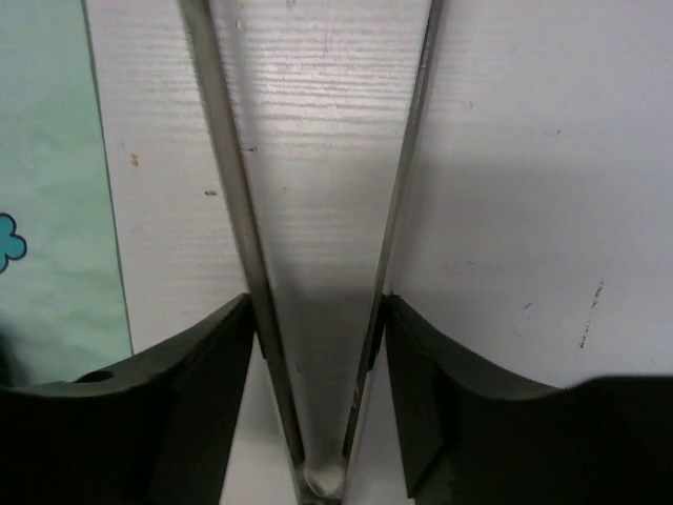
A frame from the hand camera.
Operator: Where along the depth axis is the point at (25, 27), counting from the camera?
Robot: About 0.136 meters from the camera.
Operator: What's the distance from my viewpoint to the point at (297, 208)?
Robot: Maybe 0.146 meters.
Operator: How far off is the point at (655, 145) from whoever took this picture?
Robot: 0.132 meters.
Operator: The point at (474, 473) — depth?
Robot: About 0.062 meters from the camera.
